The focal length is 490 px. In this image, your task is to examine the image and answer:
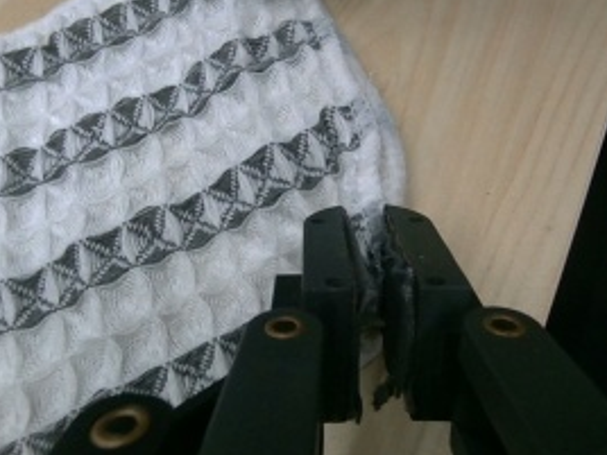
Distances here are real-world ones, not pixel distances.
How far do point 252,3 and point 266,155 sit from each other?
0.06m

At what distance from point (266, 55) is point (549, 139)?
0.08 meters

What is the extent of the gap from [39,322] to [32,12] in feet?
0.35

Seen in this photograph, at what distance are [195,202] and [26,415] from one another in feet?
0.20

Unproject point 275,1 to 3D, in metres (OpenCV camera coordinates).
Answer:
(-0.008, -0.069, 0.149)

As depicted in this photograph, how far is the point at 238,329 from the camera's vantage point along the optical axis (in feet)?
0.33

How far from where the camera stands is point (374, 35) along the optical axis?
0.458 ft

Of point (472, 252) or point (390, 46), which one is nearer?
point (472, 252)

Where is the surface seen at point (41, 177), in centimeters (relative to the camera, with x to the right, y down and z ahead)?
(-7.1, -1.4, 13.6)

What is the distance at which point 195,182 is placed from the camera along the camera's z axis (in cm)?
12.7

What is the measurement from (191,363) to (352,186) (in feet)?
0.18

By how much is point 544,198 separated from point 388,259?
50 millimetres

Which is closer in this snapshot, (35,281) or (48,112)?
(35,281)

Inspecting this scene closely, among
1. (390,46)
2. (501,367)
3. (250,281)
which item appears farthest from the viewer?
(390,46)

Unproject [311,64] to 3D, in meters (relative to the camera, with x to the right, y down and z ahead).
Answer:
(0.002, -0.046, 0.137)

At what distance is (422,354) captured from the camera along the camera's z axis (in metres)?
0.07

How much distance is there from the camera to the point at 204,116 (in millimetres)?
136

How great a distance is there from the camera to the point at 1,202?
0.14 metres

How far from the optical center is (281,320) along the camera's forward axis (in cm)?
6.8

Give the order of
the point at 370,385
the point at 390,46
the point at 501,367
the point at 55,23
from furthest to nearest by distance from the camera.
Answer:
the point at 55,23 → the point at 390,46 → the point at 370,385 → the point at 501,367

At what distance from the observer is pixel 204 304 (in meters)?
0.12

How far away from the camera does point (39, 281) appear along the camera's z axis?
12.4 cm

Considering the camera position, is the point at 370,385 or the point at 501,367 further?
the point at 370,385
